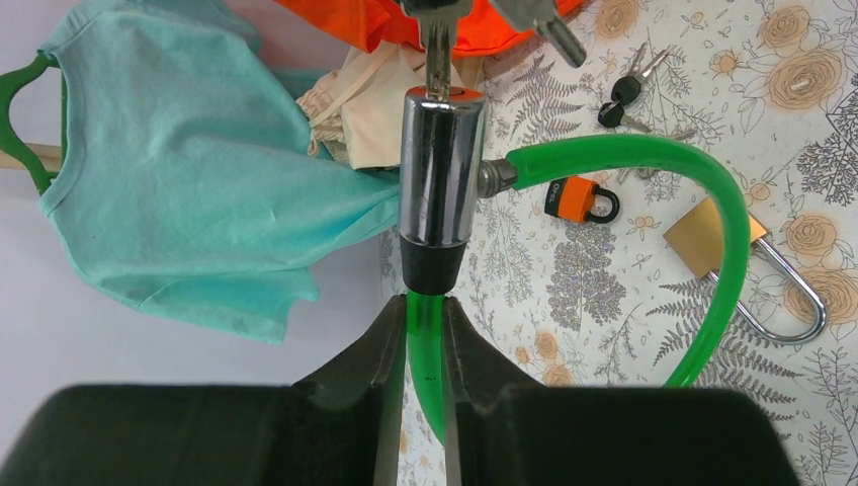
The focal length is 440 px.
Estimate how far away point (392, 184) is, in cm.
61.6
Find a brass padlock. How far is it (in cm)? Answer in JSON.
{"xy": [695, 235], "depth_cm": 33.2}
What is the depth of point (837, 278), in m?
0.278
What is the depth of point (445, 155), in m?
0.106
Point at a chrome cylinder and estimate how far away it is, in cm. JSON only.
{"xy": [442, 124], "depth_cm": 10.2}
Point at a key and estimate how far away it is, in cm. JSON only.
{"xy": [612, 116], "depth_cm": 39.8}
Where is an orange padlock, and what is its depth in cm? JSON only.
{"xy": [573, 191], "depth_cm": 41.9}
